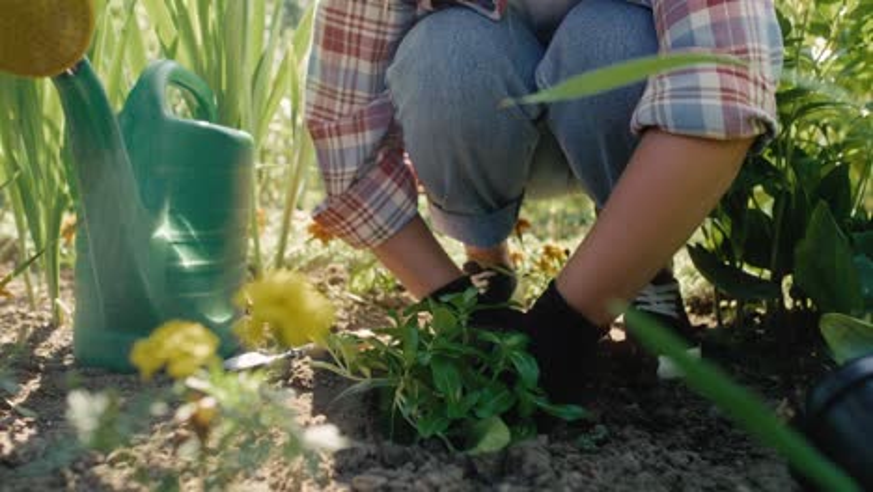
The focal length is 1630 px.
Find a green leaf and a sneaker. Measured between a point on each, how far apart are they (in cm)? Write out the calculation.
Green leaf: pixel (620, 75), depth ≈ 120.9 cm
Sneaker: pixel (668, 315), depth ≈ 213.7 cm
Gap in the image plane ≈ 27.6 cm
Depth gap = 213.7 - 120.9 = 92.8 cm
Distance = √(gap in the image plane² + depth gap²) = √(27.6² + 92.8²) = 96.8 cm
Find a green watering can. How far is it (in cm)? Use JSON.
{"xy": [153, 213], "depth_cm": 194.0}
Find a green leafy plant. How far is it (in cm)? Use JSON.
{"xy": [448, 377], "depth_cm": 169.3}
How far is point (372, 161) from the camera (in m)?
2.193
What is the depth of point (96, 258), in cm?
191.8
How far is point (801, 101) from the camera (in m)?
1.981
